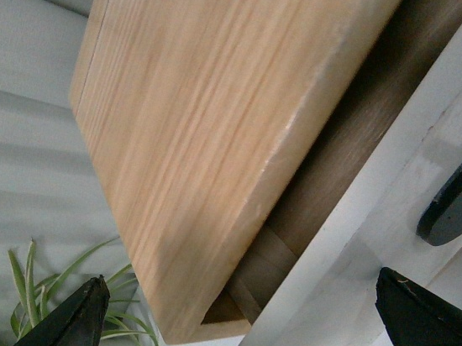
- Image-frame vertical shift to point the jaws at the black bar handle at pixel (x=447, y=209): up
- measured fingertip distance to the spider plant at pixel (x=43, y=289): 435 mm
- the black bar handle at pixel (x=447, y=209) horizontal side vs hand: right
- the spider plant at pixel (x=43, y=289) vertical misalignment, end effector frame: 265 mm down
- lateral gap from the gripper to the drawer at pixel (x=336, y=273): 26 mm to the right
